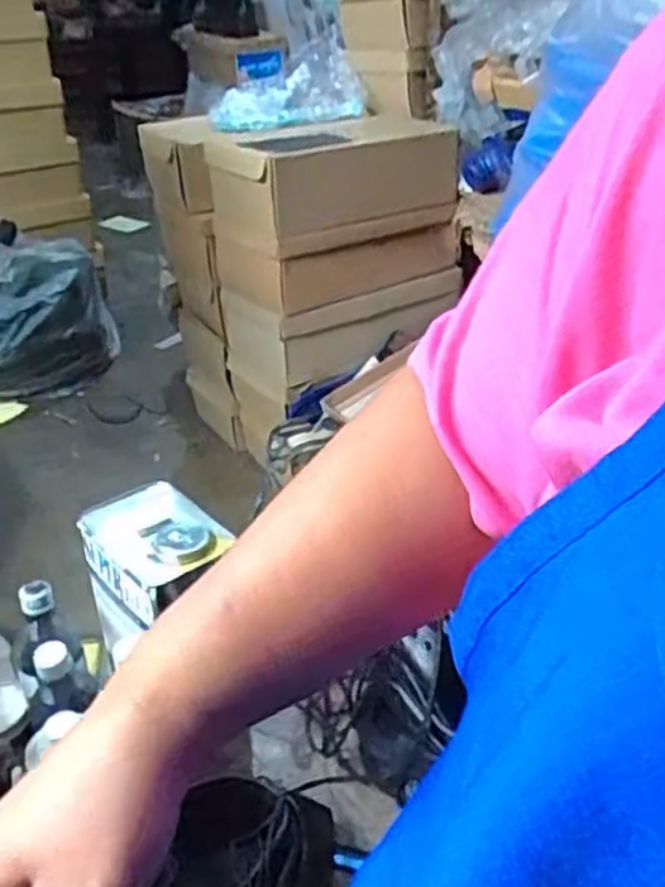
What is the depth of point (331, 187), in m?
1.138
